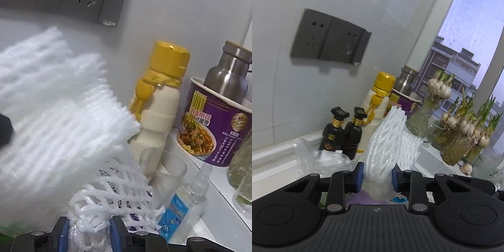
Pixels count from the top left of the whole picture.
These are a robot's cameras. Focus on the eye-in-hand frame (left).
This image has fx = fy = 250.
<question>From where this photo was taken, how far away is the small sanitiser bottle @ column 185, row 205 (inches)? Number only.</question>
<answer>11.8</answer>
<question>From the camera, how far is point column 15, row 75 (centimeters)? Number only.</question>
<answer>12.5</answer>
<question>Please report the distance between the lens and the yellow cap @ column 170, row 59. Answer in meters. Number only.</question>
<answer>0.317</answer>
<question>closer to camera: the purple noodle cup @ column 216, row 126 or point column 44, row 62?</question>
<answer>point column 44, row 62</answer>
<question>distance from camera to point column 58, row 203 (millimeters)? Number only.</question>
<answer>129</answer>
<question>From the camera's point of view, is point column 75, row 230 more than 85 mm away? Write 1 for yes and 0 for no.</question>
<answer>1</answer>
